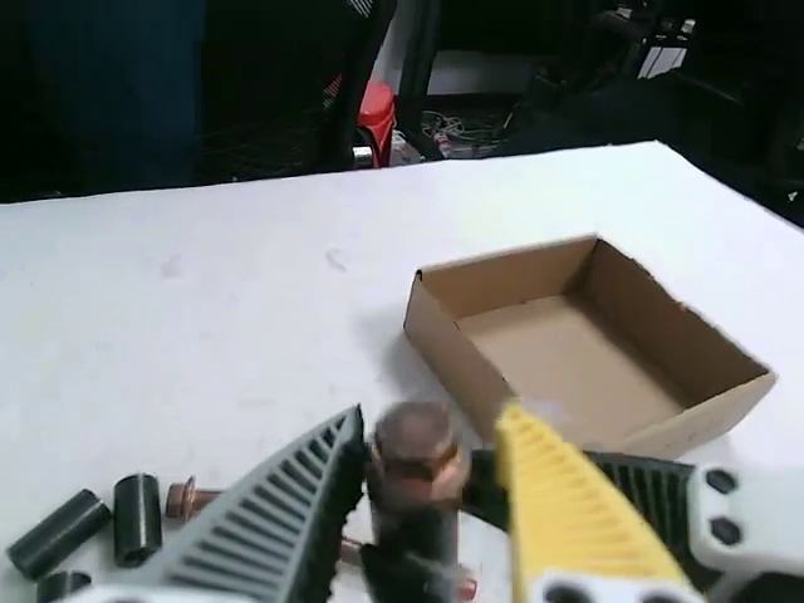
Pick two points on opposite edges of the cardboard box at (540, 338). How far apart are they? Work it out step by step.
Physical span ~ 24.2 cm
Edges: (404, 326), (755, 359)
Apparent span = sqrt((755 - 404)**2 + (359 - 326)**2) = 353 px
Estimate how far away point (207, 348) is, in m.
0.379
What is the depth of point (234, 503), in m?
0.095
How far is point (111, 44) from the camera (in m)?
0.527
